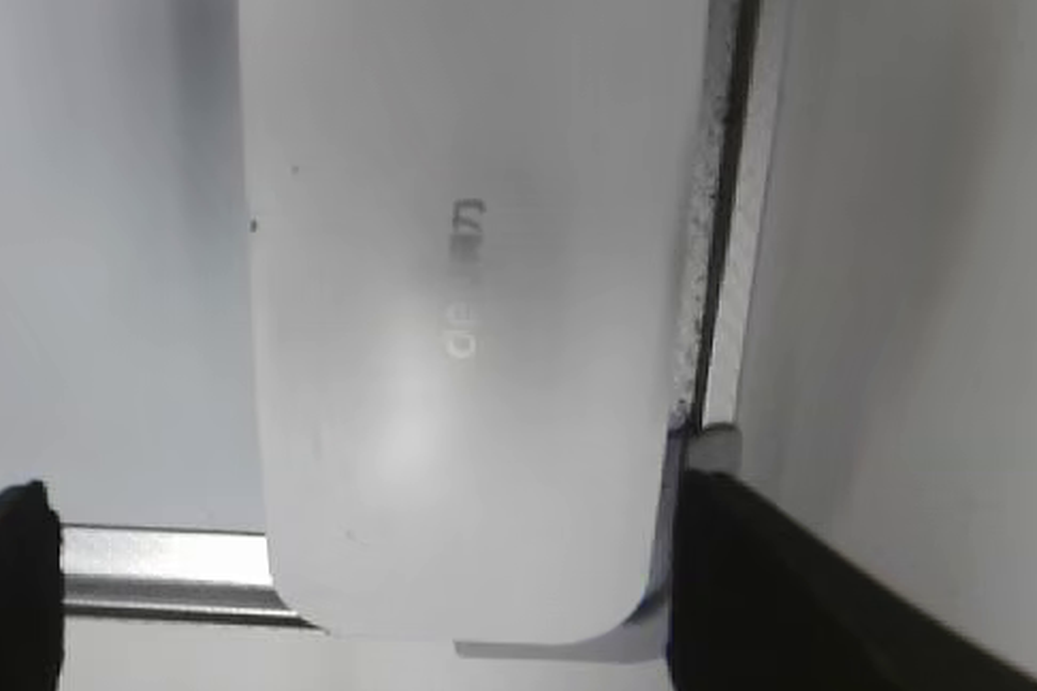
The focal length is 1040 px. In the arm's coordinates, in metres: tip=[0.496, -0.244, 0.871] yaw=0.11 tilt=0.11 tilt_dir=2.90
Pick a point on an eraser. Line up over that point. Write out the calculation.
Eraser: pixel (464, 239)
Where the gripper would land: (388, 359)
Offset right in the image ≈ 0.012 m
Offset up in the image ≈ 0.020 m
Image right, in the arm's axes = (cos(yaw), sin(yaw)) = (cos(0.11), sin(0.11)) = (0.994, 0.110)
Image up, in the arm's axes = (-sin(yaw), cos(yaw)) = (-0.110, 0.994)
Move = offset right × image right + offset up × image up = 0.012 × (0.994, 0.110) + 0.020 × (-0.110, 0.994) = (0.010, 0.021) m
Goal = tip + move = (0.496, -0.244) + (0.010, 0.021) = (0.506, -0.223) m
Distance to move = √(0.010² + 0.021²) = 0.023 m
Lined up before the move (within 0.02 m)? 0.023 ≥ 0.02, so no
